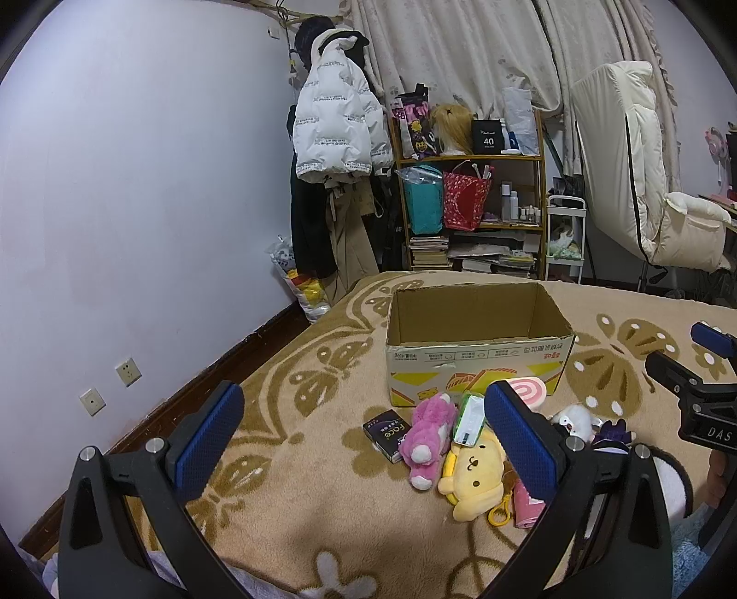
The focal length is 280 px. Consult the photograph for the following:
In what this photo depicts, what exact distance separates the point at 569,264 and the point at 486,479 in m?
1.219

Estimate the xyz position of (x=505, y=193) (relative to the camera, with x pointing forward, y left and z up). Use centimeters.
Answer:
(114.7, -66.1, 50.0)

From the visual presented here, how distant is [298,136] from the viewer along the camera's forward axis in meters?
0.938

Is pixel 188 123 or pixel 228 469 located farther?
pixel 188 123

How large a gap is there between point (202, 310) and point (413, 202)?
105.7cm

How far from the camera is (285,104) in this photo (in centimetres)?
130.5

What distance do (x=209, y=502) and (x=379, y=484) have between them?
21.8cm

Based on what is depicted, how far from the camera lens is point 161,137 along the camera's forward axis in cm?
78.5

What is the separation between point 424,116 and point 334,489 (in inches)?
54.20

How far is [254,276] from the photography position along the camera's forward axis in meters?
1.313

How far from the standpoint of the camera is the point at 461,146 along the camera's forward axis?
1.131 m

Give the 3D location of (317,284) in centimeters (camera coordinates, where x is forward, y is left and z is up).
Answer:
(138.8, 23.1, 7.9)

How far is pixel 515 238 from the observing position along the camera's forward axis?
4.043 feet

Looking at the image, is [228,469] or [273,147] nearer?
[228,469]

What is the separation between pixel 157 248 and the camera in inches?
34.68

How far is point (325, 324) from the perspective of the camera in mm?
642

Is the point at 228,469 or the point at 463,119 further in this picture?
the point at 463,119
